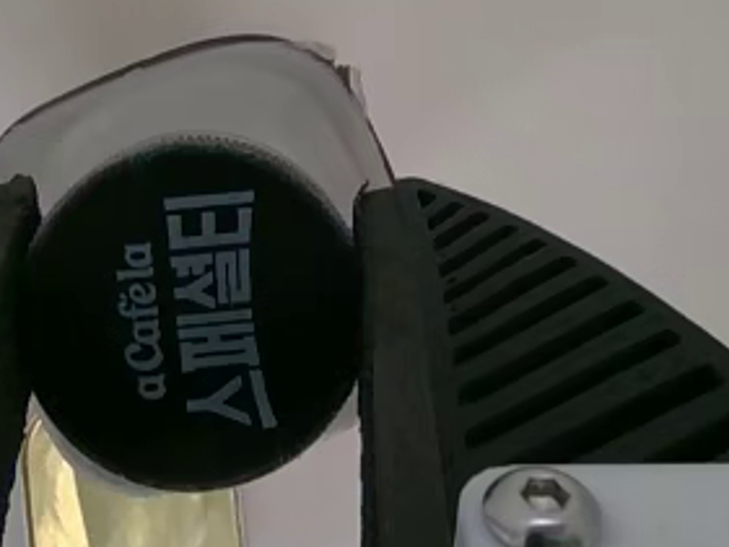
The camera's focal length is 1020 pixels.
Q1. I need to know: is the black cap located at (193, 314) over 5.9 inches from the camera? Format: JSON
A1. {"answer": false}

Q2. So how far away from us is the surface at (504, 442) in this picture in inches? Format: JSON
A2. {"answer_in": 3.2}

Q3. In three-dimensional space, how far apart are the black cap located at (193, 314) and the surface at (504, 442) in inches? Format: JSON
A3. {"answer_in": 1.6}

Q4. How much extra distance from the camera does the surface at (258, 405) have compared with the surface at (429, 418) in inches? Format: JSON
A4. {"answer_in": 1.1}

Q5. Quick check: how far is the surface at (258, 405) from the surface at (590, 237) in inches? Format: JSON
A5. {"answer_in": 9.3}

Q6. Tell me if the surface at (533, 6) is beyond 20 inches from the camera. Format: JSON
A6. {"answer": false}

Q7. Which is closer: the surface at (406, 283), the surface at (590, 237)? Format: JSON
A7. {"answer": "surface at (406, 283)"}

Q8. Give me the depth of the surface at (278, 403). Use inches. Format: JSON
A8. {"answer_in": 4.4}

